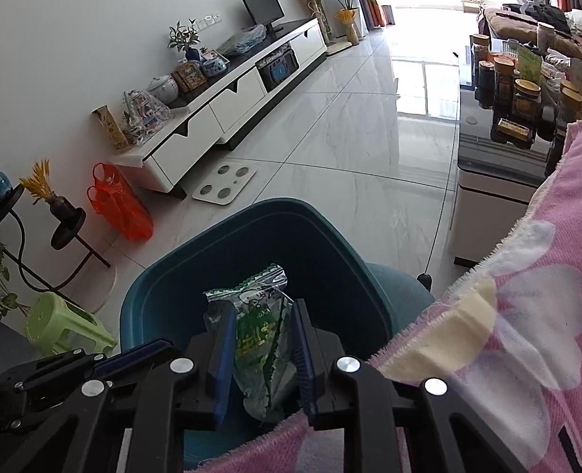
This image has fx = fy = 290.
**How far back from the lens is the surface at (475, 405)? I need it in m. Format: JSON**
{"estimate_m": 0.078}

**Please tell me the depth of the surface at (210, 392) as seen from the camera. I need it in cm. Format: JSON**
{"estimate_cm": 6.9}

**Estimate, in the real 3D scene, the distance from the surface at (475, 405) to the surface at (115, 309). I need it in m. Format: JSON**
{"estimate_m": 1.375}

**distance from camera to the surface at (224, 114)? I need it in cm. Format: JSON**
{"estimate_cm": 154.3}

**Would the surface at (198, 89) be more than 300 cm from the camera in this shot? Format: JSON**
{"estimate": false}

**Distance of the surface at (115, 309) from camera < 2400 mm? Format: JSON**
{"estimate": true}

